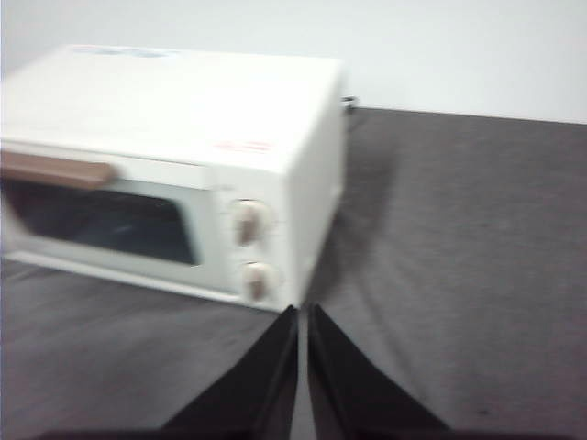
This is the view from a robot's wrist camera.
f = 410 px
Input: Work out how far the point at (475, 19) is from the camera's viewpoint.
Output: 638mm
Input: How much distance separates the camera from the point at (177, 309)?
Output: 465mm
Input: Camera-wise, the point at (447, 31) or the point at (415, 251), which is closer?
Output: The point at (415, 251)
